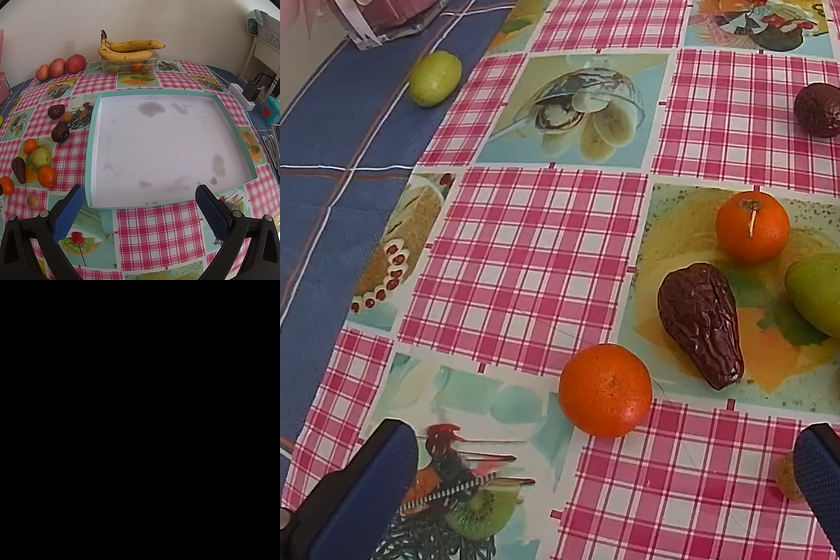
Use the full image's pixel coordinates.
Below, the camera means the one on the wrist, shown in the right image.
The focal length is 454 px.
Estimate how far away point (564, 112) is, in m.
0.292
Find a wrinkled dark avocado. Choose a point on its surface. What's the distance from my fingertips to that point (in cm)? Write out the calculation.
Where the fingertips would meet: at (600, 409), depth ~ 13.1 cm
Wrinkled dark avocado: at (701, 324), depth ~ 18.3 cm
Ahead = object depth - fingertip depth = 18.3 - 13.1 = 5.2 cm
Right of the fingertips ~ 4.2 cm
Down from the fingertips ~ -2.1 cm
Total distance = sqrt(ahead**2 + right**2 + down**2) = sqrt(5.2**2 + 4.2**2 + (-2.1)**2) = 7.0 cm
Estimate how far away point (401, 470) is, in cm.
9.2
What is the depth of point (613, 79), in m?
0.297
